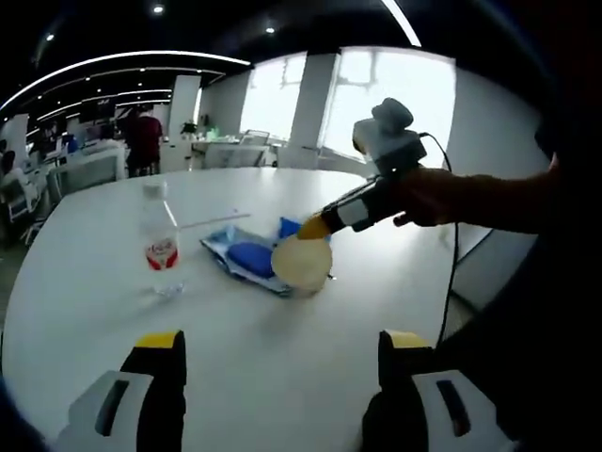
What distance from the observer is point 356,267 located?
1.479ft

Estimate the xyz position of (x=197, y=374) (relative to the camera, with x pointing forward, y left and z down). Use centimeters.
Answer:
(19.5, 12.6, 17.7)

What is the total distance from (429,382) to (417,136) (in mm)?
360

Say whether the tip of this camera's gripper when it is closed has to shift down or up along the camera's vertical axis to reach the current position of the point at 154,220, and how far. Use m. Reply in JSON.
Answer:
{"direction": "up", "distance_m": 0.072}

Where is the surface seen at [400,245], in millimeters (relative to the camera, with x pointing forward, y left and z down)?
(586, -350, 22)

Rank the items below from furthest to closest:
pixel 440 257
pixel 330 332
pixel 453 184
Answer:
pixel 440 257 > pixel 330 332 > pixel 453 184

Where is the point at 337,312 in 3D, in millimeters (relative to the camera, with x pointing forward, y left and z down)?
(331, -78, 130)

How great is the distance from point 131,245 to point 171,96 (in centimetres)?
553.2

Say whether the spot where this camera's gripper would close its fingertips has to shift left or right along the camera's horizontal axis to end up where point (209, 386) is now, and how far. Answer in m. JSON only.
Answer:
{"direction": "left", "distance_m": 0.104}

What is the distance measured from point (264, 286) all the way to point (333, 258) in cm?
19.3

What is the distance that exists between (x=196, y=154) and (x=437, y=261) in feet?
11.869

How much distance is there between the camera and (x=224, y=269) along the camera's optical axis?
375 millimetres

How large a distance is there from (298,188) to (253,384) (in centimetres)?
78.9

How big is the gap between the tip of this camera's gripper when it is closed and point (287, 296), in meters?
0.229

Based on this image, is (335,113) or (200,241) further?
(335,113)

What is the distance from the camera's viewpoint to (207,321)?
271 millimetres

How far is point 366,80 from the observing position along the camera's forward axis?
6.118 feet

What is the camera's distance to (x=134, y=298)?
0.261 m

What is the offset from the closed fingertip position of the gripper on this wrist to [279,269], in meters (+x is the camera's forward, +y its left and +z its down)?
(0.141, 0.015, -0.009)

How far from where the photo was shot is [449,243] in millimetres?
692

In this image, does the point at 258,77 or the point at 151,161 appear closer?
the point at 151,161

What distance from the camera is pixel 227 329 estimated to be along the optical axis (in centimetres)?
26.8

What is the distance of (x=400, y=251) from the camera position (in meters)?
0.548

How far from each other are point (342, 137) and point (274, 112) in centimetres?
159.5

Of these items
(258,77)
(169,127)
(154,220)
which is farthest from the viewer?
(169,127)

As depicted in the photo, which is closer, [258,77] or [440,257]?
[440,257]

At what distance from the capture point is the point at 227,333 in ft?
0.858
